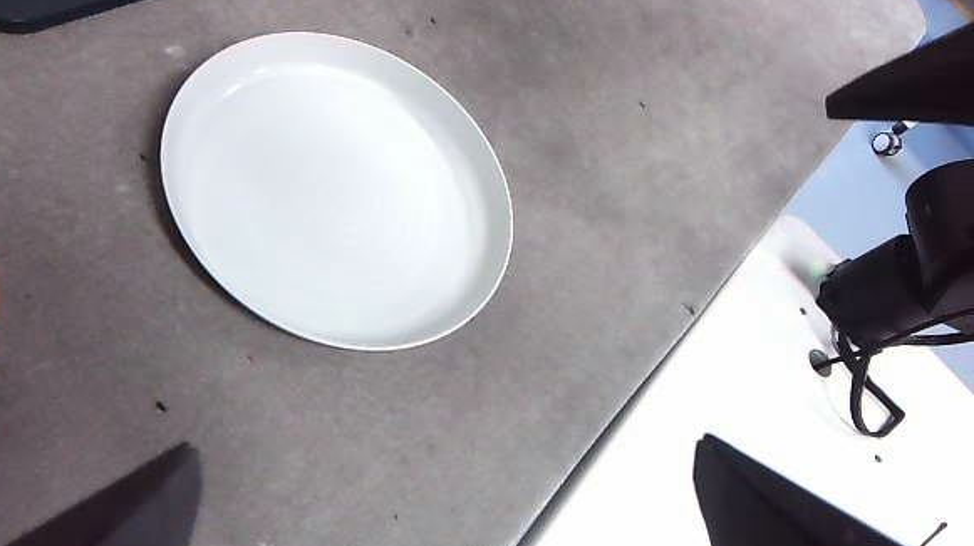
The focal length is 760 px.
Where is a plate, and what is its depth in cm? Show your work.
Location: (339, 193)
Edges: (172, 109), (503, 274)
Span in the image = sqrt((503 - 172)**2 + (274 - 109)**2) = 370 px
Actual span ~ 18.9 cm
Depth = focal length * actual span / span in the image = 760 * 18.9 / 370 = 38.8 cm
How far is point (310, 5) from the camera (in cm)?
45.4
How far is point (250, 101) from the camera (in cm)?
40.2
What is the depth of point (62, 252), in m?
0.33
